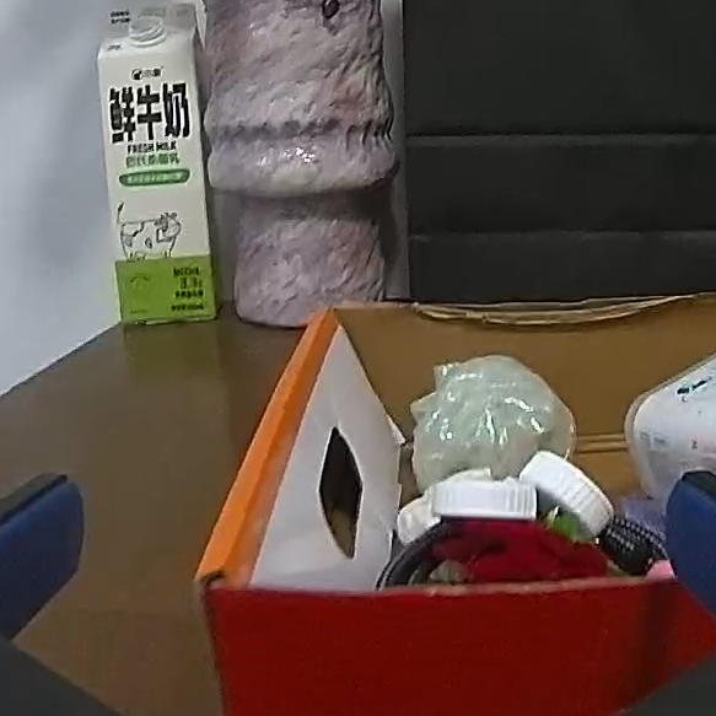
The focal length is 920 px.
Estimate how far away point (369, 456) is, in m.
0.337
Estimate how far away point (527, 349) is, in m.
0.387
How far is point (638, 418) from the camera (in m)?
0.298
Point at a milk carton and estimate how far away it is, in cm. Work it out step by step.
Pixel: (154, 144)
Endpoints: (107, 167), (203, 160)
Span in pixels = √((203 - 107)² + (167 - 160)²) = 96 px
Physical span ≈ 7.2 cm
Distance = focal length · physical span / span in pixels = 920 · 7.2 / 96 = 69.0 cm
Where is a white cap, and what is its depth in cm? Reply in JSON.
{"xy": [556, 482], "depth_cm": 25.1}
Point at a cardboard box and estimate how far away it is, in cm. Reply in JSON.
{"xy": [311, 647], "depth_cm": 16.5}
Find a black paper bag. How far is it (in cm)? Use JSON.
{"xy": [598, 87], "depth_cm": 57.7}
